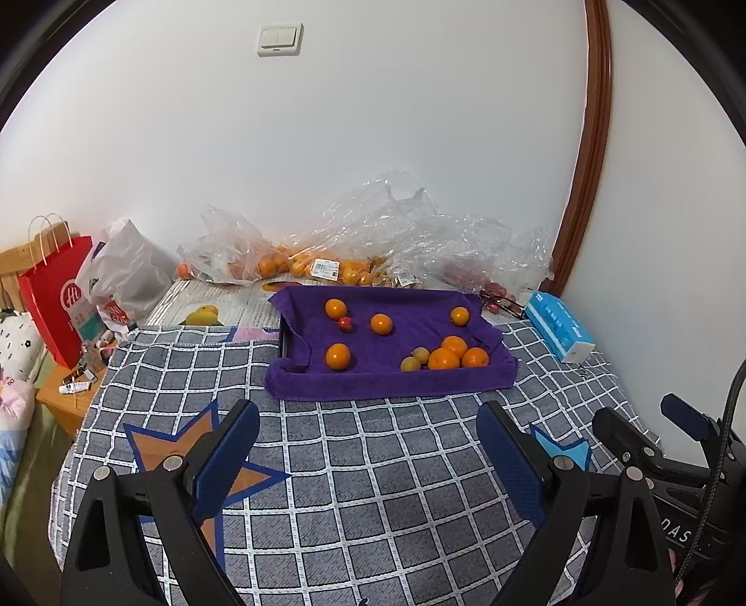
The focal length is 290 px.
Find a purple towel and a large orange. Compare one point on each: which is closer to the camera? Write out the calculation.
Purple towel: pixel (420, 314), depth ≈ 50.4 cm
Large orange: pixel (441, 358), depth ≈ 36.7 cm
Depths: 36.7 < 50.4
Closer: large orange
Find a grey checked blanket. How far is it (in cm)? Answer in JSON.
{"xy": [392, 508], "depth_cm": 22.9}
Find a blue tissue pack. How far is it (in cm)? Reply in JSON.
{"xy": [563, 333], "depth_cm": 44.0}
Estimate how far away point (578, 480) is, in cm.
5.6
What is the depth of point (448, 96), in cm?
44.3
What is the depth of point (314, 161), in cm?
50.6
